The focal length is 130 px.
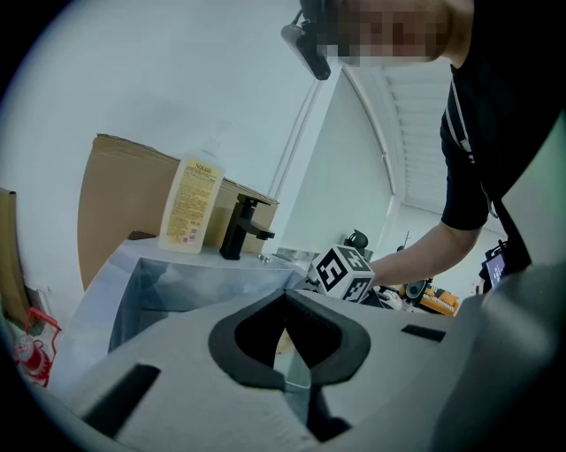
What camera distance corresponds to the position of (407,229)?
3027 millimetres

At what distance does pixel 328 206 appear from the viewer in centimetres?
111.4

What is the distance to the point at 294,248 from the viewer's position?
3.302 ft

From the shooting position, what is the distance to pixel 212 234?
37.5 cm

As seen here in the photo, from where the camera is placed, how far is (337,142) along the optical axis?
97.3cm

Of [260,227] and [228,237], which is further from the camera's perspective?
[228,237]

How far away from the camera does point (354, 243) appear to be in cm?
128.1

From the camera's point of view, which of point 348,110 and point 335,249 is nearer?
point 335,249

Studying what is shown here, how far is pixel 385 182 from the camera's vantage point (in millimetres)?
2123

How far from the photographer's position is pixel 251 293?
34.7cm

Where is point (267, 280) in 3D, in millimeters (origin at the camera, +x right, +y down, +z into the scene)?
(-47, 166, 368)

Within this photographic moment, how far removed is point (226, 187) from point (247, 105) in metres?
0.29

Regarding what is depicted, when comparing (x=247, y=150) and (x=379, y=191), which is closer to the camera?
(x=247, y=150)

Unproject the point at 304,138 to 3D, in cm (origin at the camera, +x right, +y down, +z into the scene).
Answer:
(8.9, -36.5, 50.8)

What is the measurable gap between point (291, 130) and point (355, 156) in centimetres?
106.0

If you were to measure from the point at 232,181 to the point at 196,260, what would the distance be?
249 mm

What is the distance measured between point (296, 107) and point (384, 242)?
12.831ft
